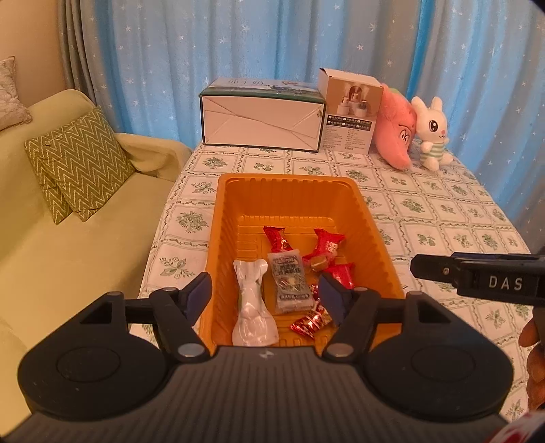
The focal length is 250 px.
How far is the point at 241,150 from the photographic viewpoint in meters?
0.571

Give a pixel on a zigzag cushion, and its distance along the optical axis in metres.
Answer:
(78, 167), 0.799 metres

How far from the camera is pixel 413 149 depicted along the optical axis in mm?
672

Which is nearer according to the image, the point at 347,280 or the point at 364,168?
the point at 347,280

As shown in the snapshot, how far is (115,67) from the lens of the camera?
2.956ft

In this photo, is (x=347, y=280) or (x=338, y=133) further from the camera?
(x=338, y=133)

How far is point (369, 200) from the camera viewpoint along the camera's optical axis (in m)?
0.460

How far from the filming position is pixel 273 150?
1.904 feet

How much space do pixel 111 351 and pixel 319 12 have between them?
89.4cm

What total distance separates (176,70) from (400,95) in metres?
0.839

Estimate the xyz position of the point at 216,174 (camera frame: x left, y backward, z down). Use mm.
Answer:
(97, -493, -80)

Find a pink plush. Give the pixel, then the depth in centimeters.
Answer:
(395, 133), 55.1 centimeters

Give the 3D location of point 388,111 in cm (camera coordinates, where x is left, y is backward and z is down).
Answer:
(-30.2, -53.6, -25.4)

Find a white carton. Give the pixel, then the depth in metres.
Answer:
(261, 118), 0.536 metres

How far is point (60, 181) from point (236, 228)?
85.6 cm

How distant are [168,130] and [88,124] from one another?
38.9cm

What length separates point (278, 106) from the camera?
0.516 meters

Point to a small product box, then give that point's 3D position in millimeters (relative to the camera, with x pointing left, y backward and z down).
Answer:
(351, 111), at (-197, -529, -239)

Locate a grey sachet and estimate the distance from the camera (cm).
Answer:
(290, 279), 30.4 cm

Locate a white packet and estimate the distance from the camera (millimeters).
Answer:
(252, 307), 273 millimeters

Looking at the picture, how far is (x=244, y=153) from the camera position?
0.558 meters

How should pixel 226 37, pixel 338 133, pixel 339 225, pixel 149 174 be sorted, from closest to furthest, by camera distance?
pixel 339 225, pixel 338 133, pixel 226 37, pixel 149 174

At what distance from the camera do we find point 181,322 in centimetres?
7.3
